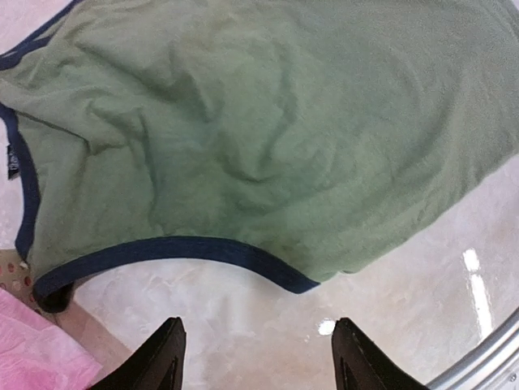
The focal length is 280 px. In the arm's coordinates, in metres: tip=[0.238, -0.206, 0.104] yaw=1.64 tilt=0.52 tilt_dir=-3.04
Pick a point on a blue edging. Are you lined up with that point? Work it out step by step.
Blue edging: pixel (233, 252)
Where the gripper would land: (260, 278)
Offset right in the image ≈ -0.019 m
Offset up in the image ≈ 0.018 m
Image right, in the arm's axes = (cos(yaw), sin(yaw)) = (cos(1.64), sin(1.64)) = (-0.069, 0.998)
Image up, in the arm's axes = (-sin(yaw), cos(yaw)) = (-0.998, -0.069)
Move = offset right · image right + offset up · image up = -0.019 · (-0.069, 0.998) + 0.018 · (-0.998, -0.069) = (-0.017, -0.020) m
Goal = tip + move = (0.238, -0.206) + (-0.017, -0.020) = (0.221, -0.226) m
Distance to move = √((-0.017)² + (-0.020)²) = 0.026 m
Lined up (within 0.02 m)? 0.026 ≥ 0.02, so no
